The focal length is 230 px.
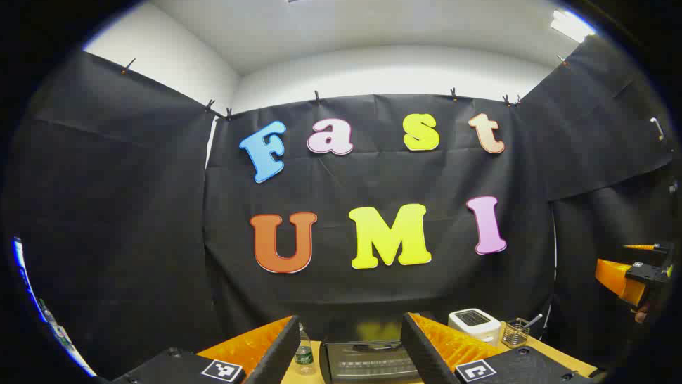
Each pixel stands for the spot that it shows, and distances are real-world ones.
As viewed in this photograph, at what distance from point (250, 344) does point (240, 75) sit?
6.633 ft

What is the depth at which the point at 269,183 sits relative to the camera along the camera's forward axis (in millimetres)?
981

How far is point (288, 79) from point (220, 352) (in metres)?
1.567

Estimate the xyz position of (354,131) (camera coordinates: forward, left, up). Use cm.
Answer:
(102.8, -5.8, 32.4)

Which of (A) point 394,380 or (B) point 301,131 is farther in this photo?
(B) point 301,131

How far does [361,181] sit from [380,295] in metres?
0.546

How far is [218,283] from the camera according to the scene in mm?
845

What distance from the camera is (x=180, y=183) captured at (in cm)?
79.3

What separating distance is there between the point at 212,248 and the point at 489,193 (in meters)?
1.294

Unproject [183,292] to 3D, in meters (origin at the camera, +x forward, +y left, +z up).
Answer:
(0.675, 0.668, -0.438)

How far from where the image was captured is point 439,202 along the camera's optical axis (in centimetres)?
90.6

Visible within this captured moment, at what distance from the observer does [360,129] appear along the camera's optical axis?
3.368ft

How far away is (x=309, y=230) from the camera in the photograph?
909 millimetres

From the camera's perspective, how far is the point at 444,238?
2.774 feet

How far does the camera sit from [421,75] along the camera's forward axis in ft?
3.802

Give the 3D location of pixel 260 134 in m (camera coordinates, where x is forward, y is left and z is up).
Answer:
(1.047, 0.402, 0.333)

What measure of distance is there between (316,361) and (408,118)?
1216 mm

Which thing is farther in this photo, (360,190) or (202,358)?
(360,190)

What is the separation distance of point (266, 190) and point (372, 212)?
48.3 cm

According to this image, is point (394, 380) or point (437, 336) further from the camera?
point (394, 380)

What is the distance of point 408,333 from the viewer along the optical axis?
10.6cm

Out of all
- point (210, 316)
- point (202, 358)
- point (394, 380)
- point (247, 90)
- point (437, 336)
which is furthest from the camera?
point (247, 90)

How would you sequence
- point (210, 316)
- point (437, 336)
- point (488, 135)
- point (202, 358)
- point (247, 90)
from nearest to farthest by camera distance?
point (202, 358) < point (437, 336) < point (210, 316) < point (488, 135) < point (247, 90)
